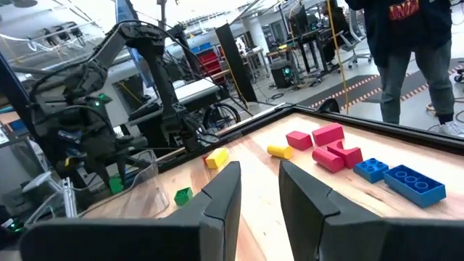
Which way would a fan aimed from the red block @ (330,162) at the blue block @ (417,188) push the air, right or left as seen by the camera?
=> right
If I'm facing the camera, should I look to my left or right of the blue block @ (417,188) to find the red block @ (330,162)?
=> right
